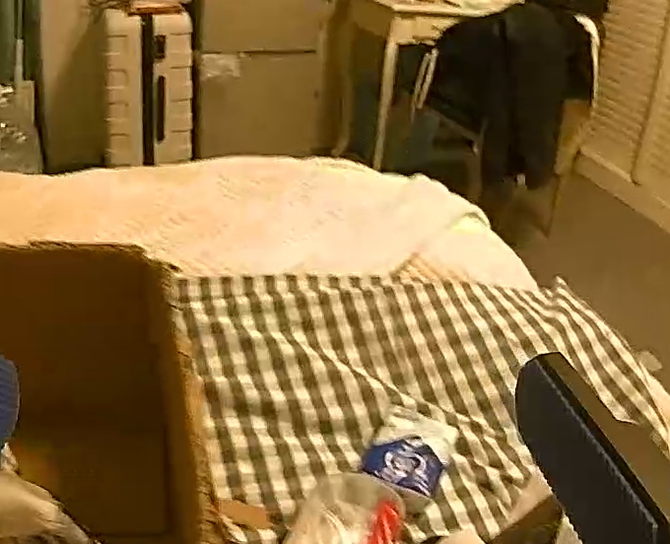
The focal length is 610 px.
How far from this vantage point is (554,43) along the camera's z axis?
4.891ft

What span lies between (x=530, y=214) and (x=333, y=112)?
2.915 ft

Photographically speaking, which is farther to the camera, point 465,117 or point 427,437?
point 465,117

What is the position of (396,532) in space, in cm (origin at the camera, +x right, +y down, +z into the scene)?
(3.8, 15.1, 32.8)

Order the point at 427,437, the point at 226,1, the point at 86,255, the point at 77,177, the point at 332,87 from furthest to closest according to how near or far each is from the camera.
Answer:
the point at 332,87 > the point at 226,1 > the point at 77,177 > the point at 427,437 > the point at 86,255

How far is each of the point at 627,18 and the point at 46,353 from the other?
8.668ft

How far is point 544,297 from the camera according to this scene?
57.2 cm

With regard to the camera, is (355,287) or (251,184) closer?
(355,287)

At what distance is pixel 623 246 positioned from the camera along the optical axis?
210.6 cm

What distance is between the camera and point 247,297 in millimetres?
510

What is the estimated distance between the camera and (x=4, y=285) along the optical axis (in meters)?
0.326

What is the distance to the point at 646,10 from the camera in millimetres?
2135

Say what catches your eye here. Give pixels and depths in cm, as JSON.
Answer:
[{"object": "cardboard box", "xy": [53, 346], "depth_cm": 35.8}, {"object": "tissue pack", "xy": [410, 456], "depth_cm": 39.9}, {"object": "checked bed", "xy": [339, 346], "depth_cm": 49.8}]

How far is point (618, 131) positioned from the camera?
244.6 centimetres

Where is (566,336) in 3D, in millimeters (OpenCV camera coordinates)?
(203, 61, 508)

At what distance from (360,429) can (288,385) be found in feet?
0.210

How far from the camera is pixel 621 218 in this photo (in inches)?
90.78

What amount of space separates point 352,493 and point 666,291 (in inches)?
75.63
